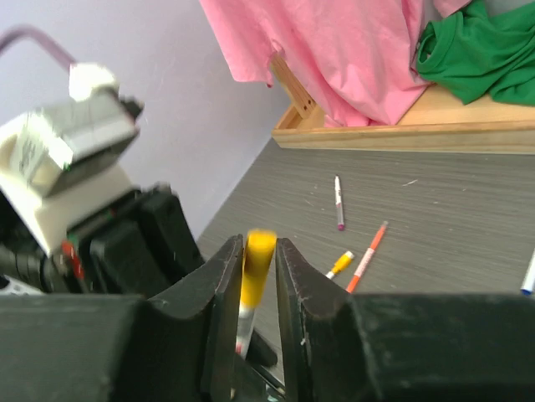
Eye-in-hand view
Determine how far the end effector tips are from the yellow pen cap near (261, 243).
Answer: I'd put it at 10 millimeters.
